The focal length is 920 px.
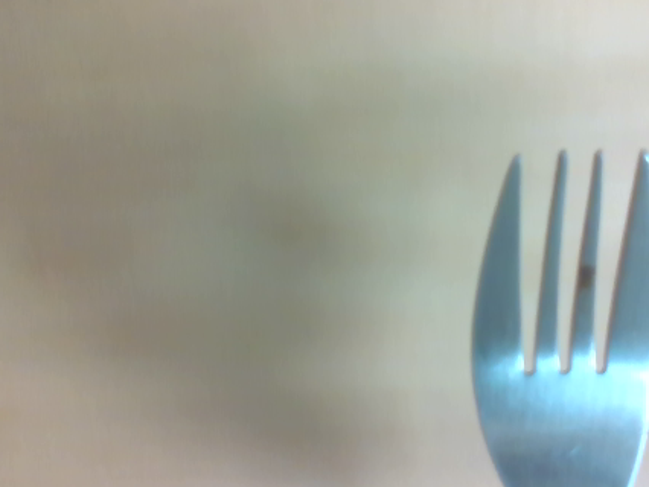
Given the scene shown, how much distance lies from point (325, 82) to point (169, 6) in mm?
38

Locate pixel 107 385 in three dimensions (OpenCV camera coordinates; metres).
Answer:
(-0.050, 0.033, 0.216)

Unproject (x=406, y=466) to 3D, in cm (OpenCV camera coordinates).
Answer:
(1.9, 5.2, 21.5)

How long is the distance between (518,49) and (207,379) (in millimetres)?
104

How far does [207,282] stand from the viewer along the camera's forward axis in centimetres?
21.4

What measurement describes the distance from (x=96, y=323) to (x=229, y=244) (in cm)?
3.5

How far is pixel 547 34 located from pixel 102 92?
102 millimetres

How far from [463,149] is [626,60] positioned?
4.2cm

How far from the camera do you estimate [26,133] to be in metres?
0.214

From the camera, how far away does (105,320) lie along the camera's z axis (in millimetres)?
215

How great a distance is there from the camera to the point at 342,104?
211mm

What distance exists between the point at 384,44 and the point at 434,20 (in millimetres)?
13

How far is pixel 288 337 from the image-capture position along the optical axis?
0.702ft

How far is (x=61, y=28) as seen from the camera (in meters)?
0.211

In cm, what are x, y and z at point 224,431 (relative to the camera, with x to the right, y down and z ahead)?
(-2.3, 4.4, 21.5)

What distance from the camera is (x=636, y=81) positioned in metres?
0.208

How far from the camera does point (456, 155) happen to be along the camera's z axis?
211 millimetres

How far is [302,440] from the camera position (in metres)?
0.215
